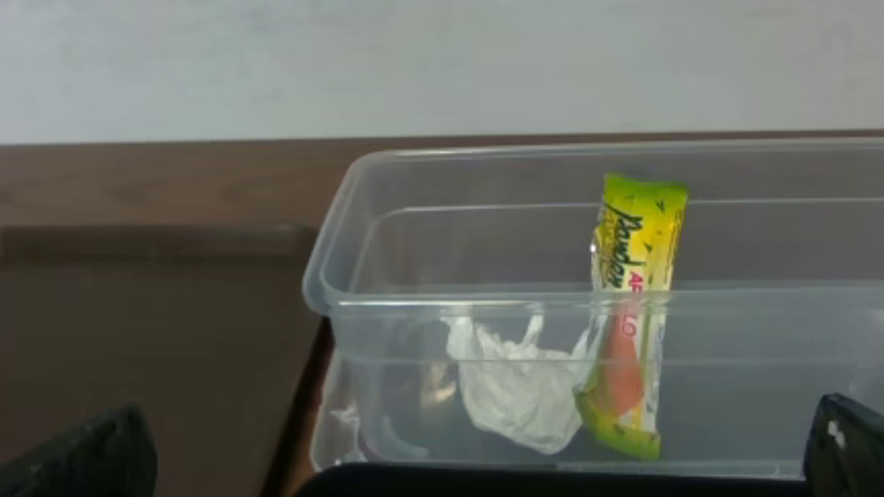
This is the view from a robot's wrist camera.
Q1. Would you say the snack wrapper is left or right of the gripper?
A1. right

Q2. what is distance of the snack wrapper to the camera
A2. about 12.9 in

